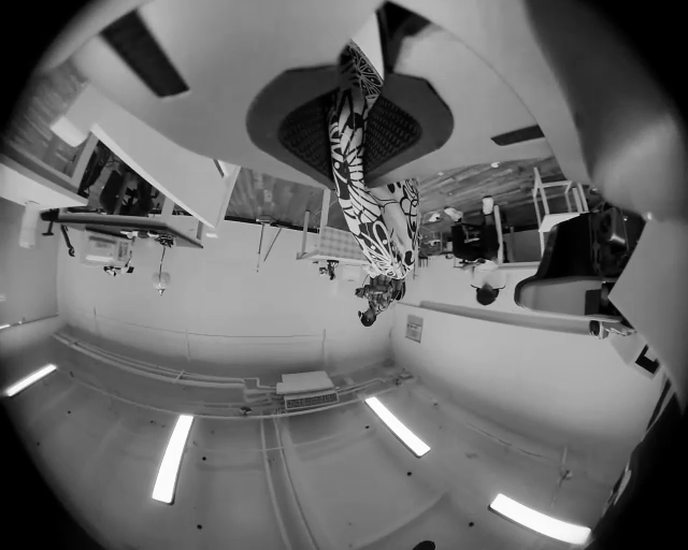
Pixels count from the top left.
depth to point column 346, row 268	7.0 feet.
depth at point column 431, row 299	10.3 feet.
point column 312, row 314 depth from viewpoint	10.3 feet.
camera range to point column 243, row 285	8.5 feet.
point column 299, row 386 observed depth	7.9 feet.
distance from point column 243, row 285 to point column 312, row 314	4.6 feet.
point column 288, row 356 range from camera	9.5 feet.
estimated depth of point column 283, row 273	9.6 feet.
